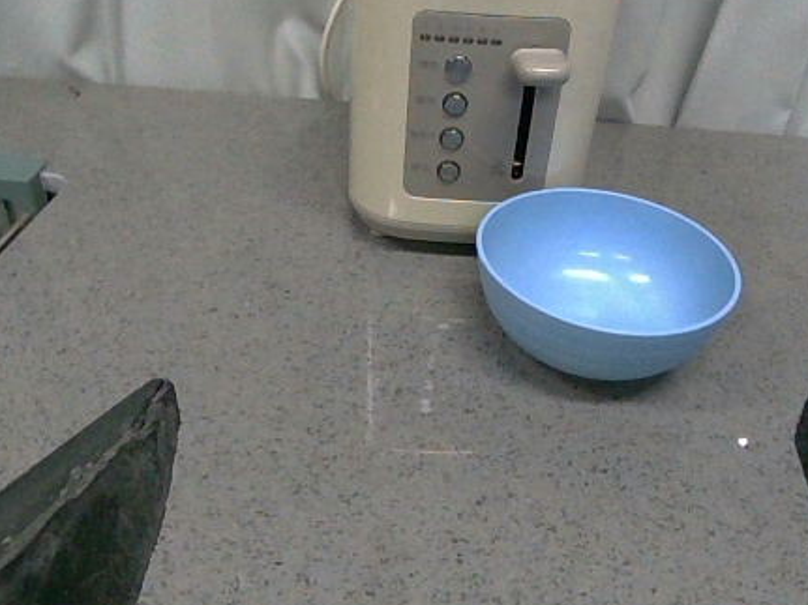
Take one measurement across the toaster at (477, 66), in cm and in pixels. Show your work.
Physical size ≈ 14.5 cm
Endpoints: (352, 62), (604, 72)
Apparent size = √((604 - 352)² + (72 - 62)²) = 252 px
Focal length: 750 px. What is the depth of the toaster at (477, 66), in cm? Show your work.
Depth = focal length · physical size / apparent size = 750 · 14.5 / 252 = 43.2 cm
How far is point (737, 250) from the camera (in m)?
0.523
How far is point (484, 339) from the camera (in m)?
0.418
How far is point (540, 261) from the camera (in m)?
0.445
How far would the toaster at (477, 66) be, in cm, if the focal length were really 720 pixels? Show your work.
Depth = focal length · physical size / apparent size = 720 · 14.5 / 252 = 41.4 cm
